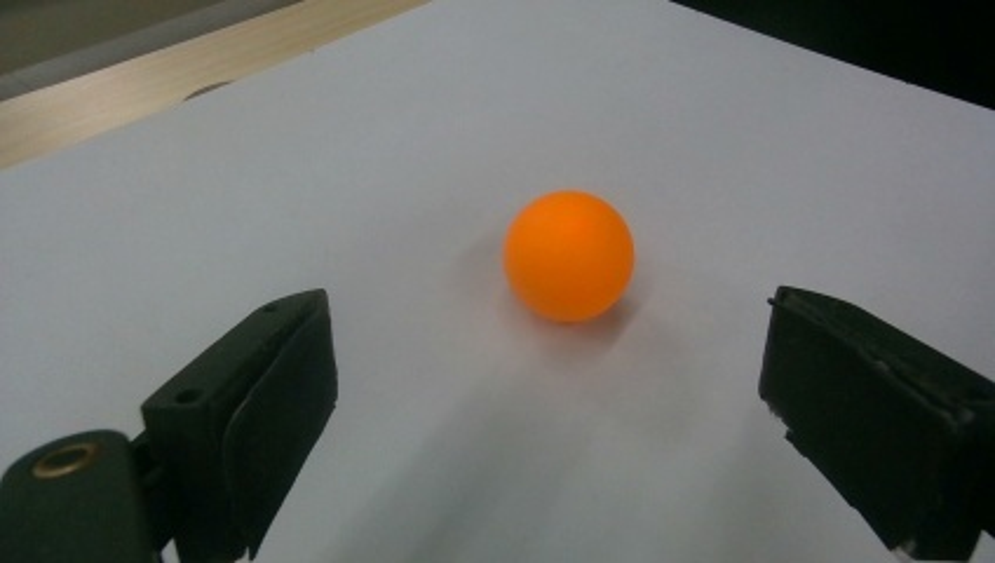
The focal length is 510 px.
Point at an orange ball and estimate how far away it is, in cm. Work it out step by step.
Pixel: (569, 240)
Opposite edges: (523, 210), (615, 301)
Size in pixels = √((615 - 523)² + (301 - 210)²) = 129 px
True size ≈ 3.8 cm
Distance from the camera = focal length × true size / size in pixels = 510 × 3.8 / 129 = 15.0 cm
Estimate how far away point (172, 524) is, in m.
0.063
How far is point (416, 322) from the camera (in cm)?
16.6
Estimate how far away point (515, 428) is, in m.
0.144
